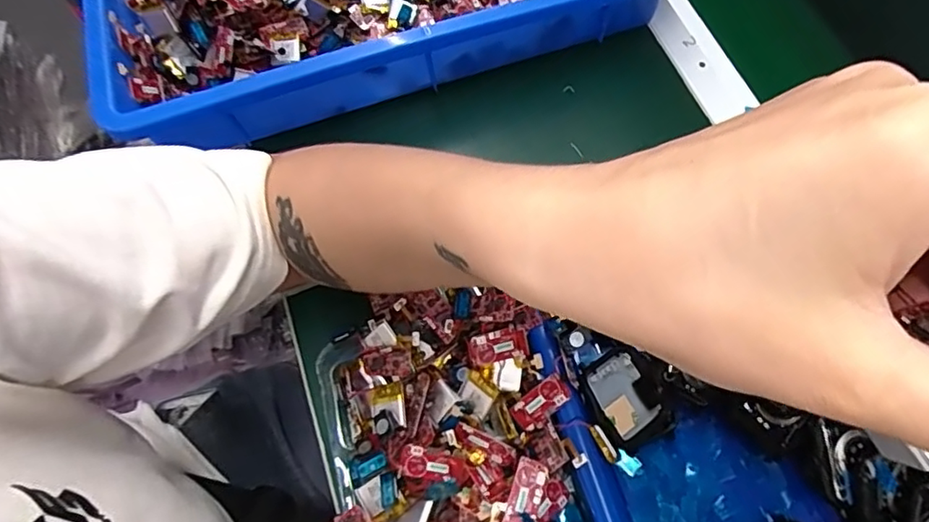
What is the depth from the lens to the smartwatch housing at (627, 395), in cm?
28.9
